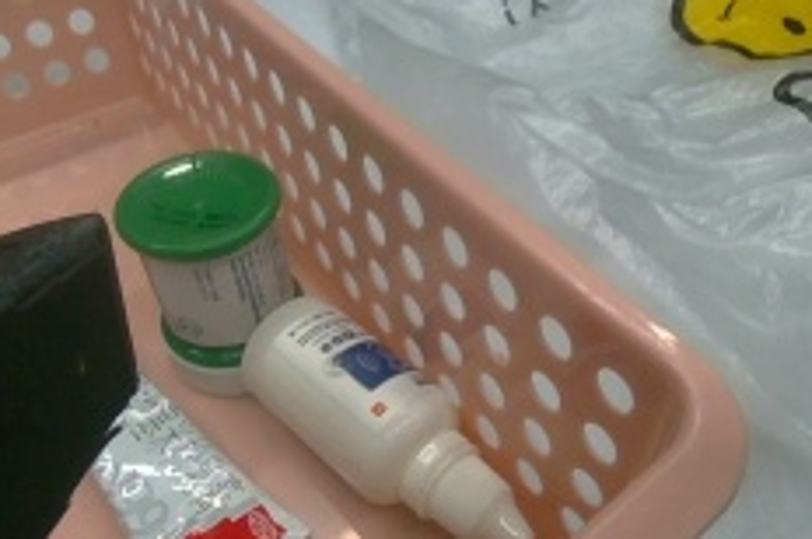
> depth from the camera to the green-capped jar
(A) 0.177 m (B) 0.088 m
A
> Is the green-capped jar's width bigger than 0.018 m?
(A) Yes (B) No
A
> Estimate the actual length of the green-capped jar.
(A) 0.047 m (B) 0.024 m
A
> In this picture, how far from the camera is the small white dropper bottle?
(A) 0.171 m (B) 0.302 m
A
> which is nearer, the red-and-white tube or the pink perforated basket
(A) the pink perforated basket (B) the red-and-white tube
A
